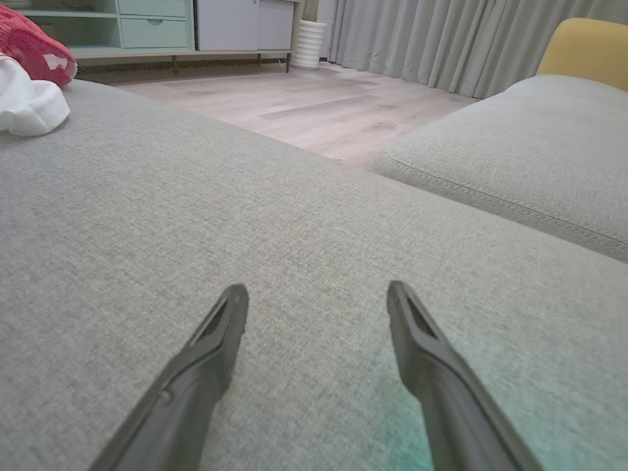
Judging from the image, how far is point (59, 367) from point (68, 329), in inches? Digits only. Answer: 0.6
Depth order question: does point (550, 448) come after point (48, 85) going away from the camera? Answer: no
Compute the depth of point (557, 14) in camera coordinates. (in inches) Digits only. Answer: 106.5
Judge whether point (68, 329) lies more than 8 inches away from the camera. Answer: no
